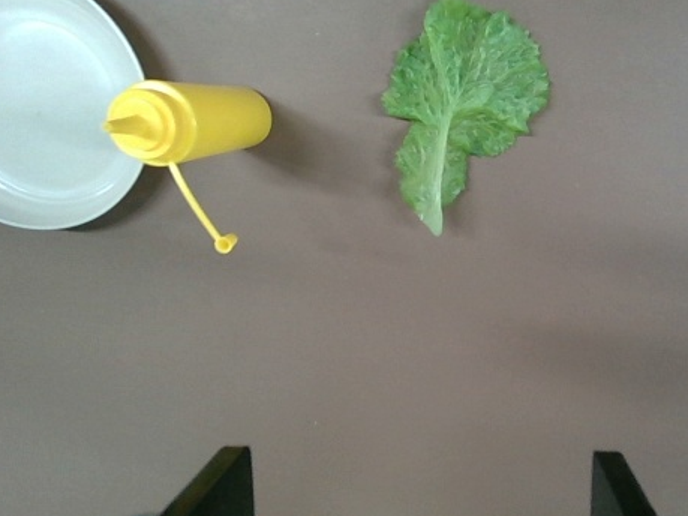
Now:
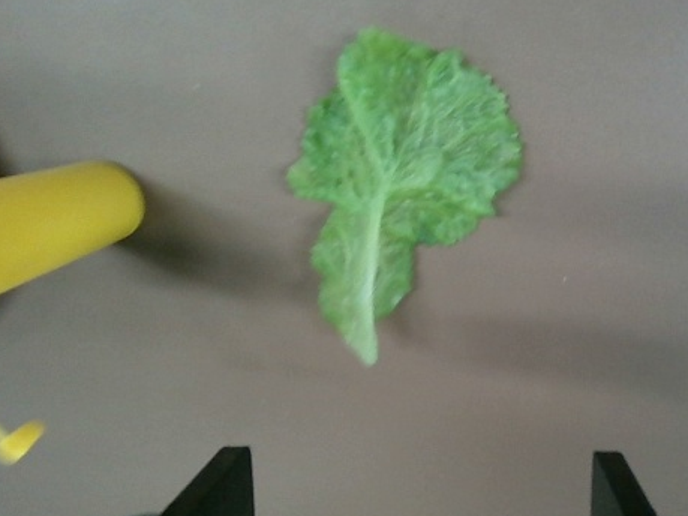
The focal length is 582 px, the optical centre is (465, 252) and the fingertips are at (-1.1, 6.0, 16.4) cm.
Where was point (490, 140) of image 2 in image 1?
[527, 77]
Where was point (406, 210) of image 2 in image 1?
[464, 128]
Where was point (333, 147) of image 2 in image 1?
[413, 81]
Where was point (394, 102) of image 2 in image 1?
[460, 47]
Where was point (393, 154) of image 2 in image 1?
[459, 83]
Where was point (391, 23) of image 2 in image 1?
out of view
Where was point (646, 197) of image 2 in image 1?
[638, 123]
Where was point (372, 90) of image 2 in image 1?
[447, 36]
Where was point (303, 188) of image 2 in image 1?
[392, 107]
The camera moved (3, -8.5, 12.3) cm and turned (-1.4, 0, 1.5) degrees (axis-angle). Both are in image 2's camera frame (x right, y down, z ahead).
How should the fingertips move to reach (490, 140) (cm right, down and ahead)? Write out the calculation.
Same point in image 1: (527, 77)
Lens distortion: small
Corrected for the turn = (527, 77) rotated by (1.4, 0, -1.5) degrees = (523, 60)
Shift in y = 60 - 140 = -80 px
Pixels from centre = 60 - 252 = -192 px
Depth = (focal length · move down - pixels from centre · move ahead) / shift = (582 · (-8.5) - (-192) · 12.3) / (-80) = (-4947 - (-2361.6)) / (-80) = -2585.4 / (-80) = 32.3 cm
Right of the camera = (x - centre x) · depth / focal length = (490 - 465) · 32.3 / 582 = 1.4 cm
Down from the camera = (y - centre y) · depth / focal length = (140 - 252) · 32.3 / 582 = -6.2 cm
From the fingertips = (right, down, depth) - fingertips = (1.4, -6.2, 32.3) - (-1.1, 6.0, 16.4) = (2.5, -12.2, 15.9) cm
Between the fingers? no
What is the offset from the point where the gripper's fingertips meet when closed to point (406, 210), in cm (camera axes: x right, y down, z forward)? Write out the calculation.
Same point in image 1: (464, 128)
Lens distortion: small
Corrected for the turn = (464, 128) rotated by (1.4, 0, -1.5) degrees = (461, 113)
Shift in y = 113 - 210 = -97 px
Pixels from centre = 113 - 252 = -139 px
Depth = (focal length · move down - pixels from centre · move ahead) / shift = (582 · (-8.5) - (-139) · 12.3) / (-97) = (-4947 - (-1709.7)) / (-97) = -3237.3 / (-97) = 33.4 cm
Right of the camera = (x - centre x) · depth / focal length = (406 - 465) · 33.4 / 582 = -3.4 cm
Down from the camera = (y - centre y) · depth / focal length = (210 - 252) · 33.4 / 582 = -2.4 cm
From the fingertips = (right, down, depth) - fingertips = (-3.4, -2.4, 33.4) - (-1.1, 6.0, 16.4) = (-2.3, -8.4, 17.0) cm
Between the fingers? no
